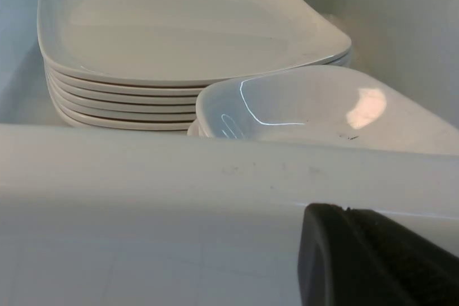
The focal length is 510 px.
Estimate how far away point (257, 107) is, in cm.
31.0
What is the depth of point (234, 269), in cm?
14.6
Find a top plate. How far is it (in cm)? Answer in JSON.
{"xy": [200, 24], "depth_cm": 45.7}
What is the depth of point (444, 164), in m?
0.135
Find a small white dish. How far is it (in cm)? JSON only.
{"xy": [312, 104], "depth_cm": 31.4}
